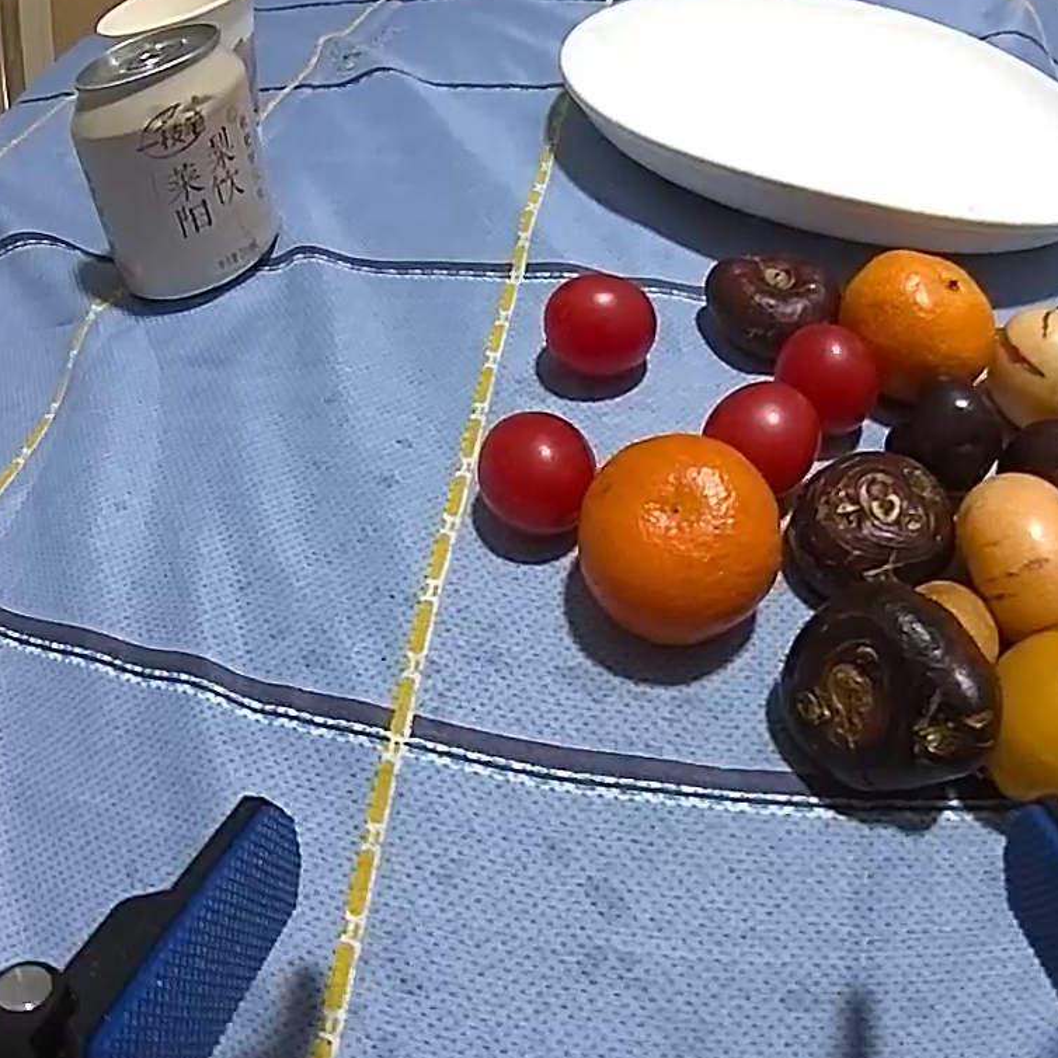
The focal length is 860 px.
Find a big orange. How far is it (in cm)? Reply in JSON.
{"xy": [674, 525], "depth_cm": 17.7}
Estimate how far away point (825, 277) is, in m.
0.254
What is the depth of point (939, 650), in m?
0.159
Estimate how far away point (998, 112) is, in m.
0.373
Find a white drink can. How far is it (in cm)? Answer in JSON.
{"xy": [167, 107], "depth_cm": 21.1}
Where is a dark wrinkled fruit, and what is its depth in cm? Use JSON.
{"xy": [884, 691], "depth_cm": 16.2}
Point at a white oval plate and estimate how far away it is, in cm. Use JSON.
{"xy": [799, 107], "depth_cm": 36.3}
